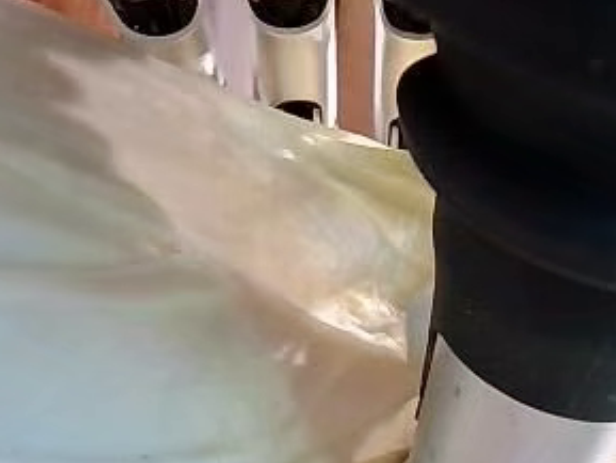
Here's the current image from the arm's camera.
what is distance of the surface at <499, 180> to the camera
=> Its depth is about 6.3 cm.
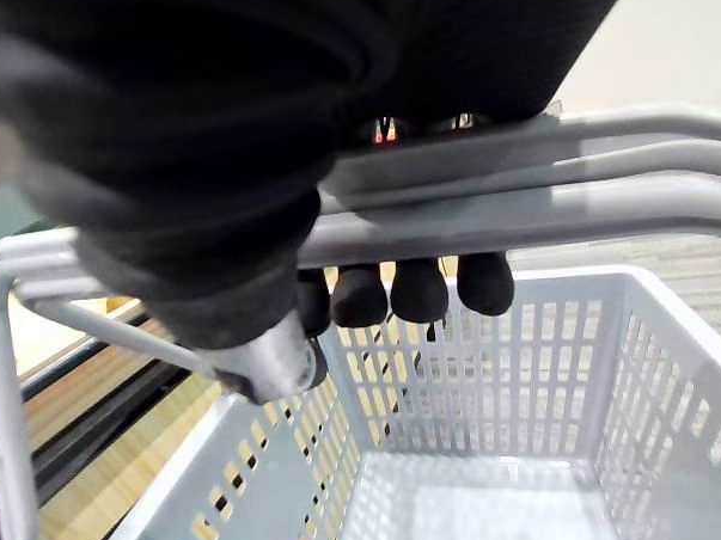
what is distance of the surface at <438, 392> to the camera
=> Its depth is about 31.7 cm.
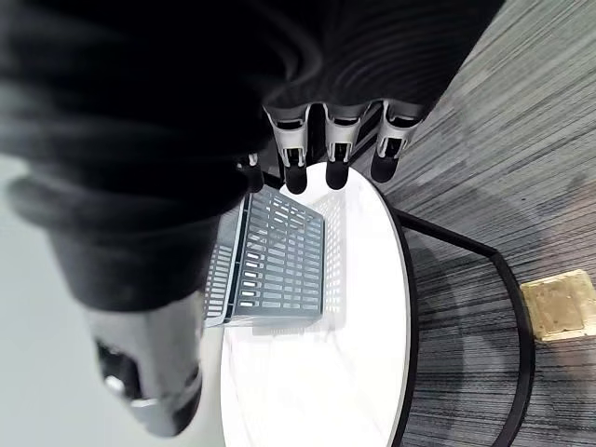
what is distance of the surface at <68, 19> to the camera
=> Its depth is about 4.2 cm.
